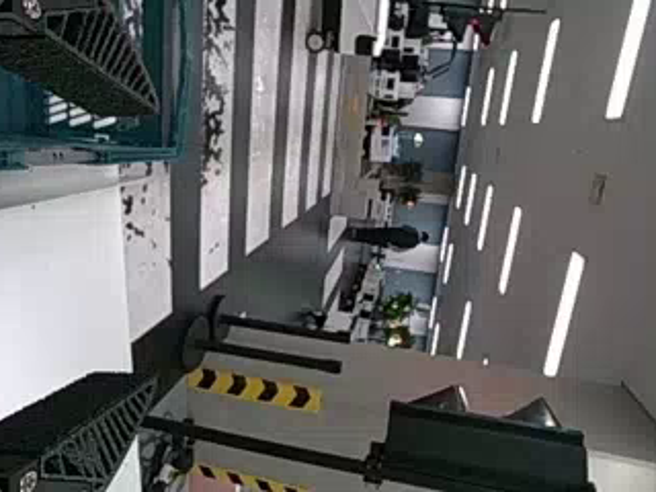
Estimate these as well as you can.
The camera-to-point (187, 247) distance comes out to 2.41 meters.
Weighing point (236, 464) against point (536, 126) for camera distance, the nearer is point (236, 464).
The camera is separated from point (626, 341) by 2.97 meters.
